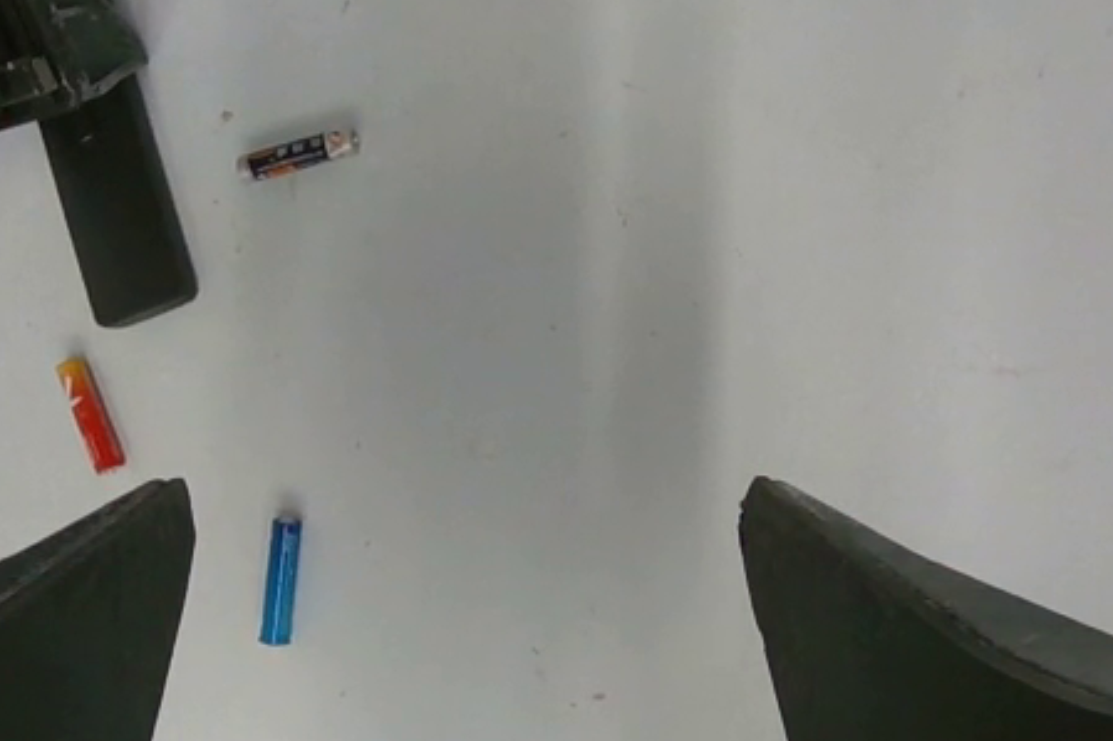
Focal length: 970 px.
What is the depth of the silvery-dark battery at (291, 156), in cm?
33.4
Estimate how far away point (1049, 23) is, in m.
0.27
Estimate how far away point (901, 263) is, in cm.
28.3
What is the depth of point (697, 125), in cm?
29.8
